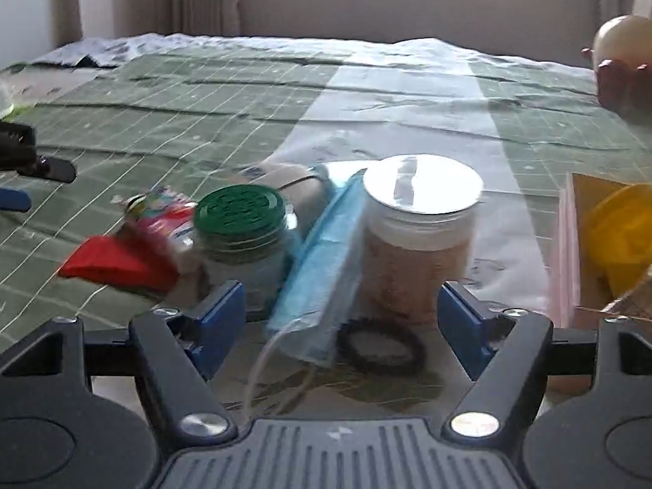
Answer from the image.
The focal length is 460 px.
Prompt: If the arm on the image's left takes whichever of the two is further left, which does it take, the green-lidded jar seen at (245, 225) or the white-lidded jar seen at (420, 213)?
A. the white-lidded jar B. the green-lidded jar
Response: B

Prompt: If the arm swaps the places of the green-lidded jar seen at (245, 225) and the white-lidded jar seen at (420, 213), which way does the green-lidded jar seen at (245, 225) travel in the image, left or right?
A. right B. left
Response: A

